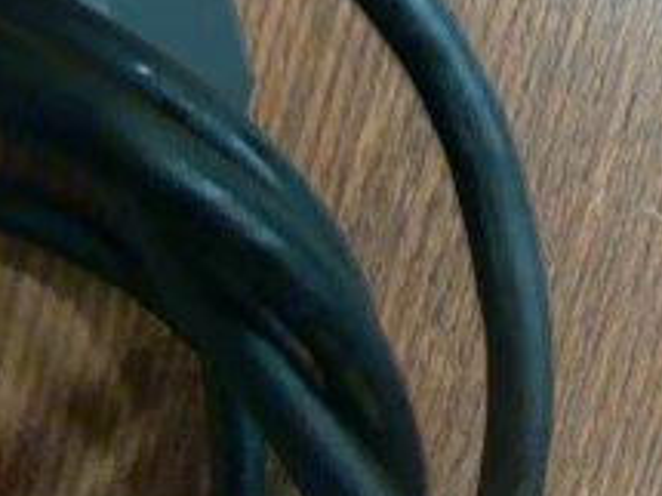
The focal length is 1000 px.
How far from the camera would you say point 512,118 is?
12.2cm

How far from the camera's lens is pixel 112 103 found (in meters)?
0.082

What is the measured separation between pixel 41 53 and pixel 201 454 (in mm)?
60

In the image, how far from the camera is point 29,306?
0.127 metres

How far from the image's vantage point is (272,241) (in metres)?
0.085

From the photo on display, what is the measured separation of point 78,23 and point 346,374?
0.117 ft

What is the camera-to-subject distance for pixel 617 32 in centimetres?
12.0

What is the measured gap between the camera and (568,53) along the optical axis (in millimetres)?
121

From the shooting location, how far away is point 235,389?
0.089 m

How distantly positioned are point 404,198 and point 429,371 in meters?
0.022

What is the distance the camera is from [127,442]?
127mm

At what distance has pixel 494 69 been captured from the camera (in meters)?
0.122

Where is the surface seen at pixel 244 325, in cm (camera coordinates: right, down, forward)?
(-0.7, 0.7, 8.8)

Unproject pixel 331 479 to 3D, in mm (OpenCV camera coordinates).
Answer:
(0, 20, 86)

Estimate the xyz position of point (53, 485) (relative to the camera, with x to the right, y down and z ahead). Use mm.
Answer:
(-32, 28, 128)

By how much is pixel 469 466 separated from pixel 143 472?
0.129ft
